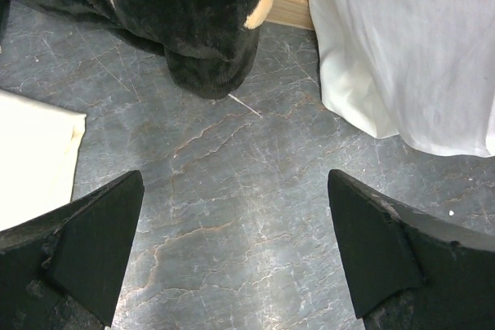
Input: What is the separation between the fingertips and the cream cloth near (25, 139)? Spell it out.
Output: twenty-three centimetres
